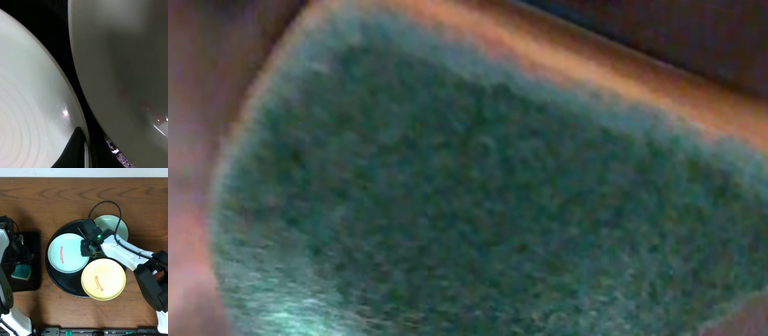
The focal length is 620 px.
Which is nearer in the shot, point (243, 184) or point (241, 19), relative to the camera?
point (243, 184)

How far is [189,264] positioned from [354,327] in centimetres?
4.6

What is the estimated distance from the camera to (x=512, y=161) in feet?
0.215

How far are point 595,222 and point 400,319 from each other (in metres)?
0.027

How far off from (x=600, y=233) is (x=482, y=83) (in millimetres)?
22

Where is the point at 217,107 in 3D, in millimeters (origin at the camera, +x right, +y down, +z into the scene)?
(-39, -9, 94)

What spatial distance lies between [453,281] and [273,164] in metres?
0.025

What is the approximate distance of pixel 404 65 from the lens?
6.2 cm

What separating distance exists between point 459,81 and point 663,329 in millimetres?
41

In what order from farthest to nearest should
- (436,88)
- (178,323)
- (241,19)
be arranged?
1. (178,323)
2. (241,19)
3. (436,88)

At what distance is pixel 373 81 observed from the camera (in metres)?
0.062

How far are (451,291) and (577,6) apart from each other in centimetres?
4.3

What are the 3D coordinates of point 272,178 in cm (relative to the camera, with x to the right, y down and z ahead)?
(-2.2, 0.1, 6.7)

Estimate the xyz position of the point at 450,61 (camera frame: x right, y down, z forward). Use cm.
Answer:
(-0.2, -1.0, 6.2)

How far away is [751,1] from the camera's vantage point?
3.51 inches

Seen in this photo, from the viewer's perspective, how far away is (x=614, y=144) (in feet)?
0.215

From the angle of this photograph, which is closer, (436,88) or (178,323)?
(436,88)

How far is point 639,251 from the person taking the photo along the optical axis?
7.1 cm

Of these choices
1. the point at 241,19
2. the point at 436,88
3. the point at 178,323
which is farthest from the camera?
the point at 178,323

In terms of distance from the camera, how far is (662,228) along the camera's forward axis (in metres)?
0.070

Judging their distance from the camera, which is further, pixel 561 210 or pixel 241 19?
pixel 241 19

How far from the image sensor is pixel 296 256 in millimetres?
72

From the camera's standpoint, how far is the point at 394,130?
0.210ft
